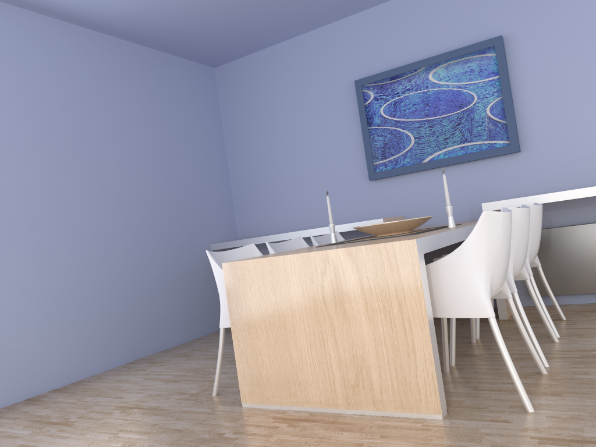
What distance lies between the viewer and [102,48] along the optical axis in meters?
4.26

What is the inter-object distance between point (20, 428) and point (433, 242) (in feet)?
7.69

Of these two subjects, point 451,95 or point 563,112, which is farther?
point 451,95

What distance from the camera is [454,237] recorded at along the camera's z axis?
253 centimetres

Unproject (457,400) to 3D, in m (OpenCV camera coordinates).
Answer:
(0.68, 0.76, 2.21)

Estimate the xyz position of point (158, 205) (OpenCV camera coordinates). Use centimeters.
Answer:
(-123, -16, 455)

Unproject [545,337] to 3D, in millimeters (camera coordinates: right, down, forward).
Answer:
(1447, 670, 3023)

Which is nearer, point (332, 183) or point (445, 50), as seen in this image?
point (445, 50)

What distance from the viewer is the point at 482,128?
13.3ft

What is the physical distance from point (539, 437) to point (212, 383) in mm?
1882

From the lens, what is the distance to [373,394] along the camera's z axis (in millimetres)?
2176

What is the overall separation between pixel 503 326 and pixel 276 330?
183 cm

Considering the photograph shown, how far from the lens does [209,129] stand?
529 cm

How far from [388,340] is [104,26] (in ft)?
11.5

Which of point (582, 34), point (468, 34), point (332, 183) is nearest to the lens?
point (582, 34)

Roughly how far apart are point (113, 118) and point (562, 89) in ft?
11.5

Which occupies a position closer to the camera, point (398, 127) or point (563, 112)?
point (563, 112)

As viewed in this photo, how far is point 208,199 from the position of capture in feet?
16.8

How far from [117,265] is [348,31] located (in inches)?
113

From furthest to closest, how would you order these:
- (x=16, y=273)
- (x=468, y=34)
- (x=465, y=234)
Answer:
(x=468, y=34) > (x=16, y=273) > (x=465, y=234)

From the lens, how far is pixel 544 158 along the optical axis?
390 centimetres

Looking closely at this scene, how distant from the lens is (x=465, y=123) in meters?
4.12

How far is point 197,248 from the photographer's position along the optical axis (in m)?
4.90
